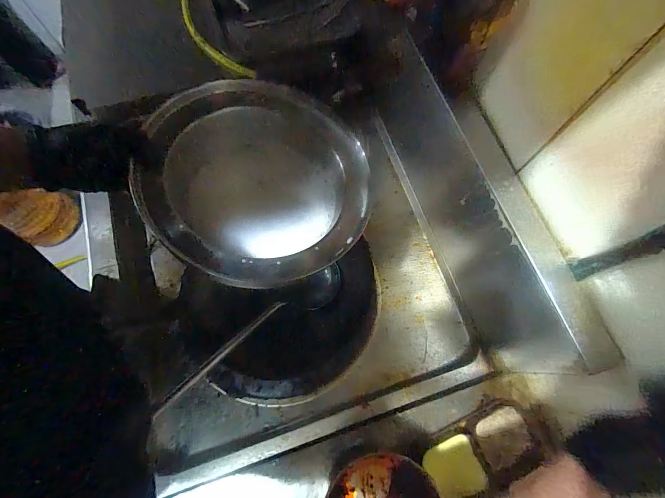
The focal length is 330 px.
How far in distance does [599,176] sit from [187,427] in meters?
0.791

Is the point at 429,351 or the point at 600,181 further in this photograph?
the point at 429,351

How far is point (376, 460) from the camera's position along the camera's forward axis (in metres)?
0.606

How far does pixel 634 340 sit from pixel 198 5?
1132 millimetres

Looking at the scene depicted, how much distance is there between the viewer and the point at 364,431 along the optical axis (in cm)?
62.7

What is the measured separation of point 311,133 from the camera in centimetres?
52.5

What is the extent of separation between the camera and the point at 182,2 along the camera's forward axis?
0.847 metres

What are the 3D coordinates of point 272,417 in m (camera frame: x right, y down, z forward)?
(-0.118, 0.333, 0.653)

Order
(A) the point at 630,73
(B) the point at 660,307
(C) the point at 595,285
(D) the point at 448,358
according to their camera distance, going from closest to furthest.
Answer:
1. (A) the point at 630,73
2. (B) the point at 660,307
3. (C) the point at 595,285
4. (D) the point at 448,358

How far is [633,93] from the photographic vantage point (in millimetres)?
348

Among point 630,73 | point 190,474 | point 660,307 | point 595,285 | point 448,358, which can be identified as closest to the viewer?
point 630,73

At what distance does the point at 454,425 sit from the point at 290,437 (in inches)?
12.10

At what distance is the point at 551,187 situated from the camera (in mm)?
481

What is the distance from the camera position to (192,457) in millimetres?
605

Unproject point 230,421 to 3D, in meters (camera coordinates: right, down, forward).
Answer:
(-0.201, 0.341, 0.650)

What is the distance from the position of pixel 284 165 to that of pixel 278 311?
0.279 m

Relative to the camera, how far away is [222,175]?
1.726 ft

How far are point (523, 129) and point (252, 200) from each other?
0.489m

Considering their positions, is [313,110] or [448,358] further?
[448,358]

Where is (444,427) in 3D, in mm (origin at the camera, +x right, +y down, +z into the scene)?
(211, 336, 621)

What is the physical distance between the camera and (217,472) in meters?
0.591

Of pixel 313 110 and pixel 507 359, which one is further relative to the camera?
pixel 507 359

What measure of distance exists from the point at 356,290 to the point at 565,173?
38.3 cm
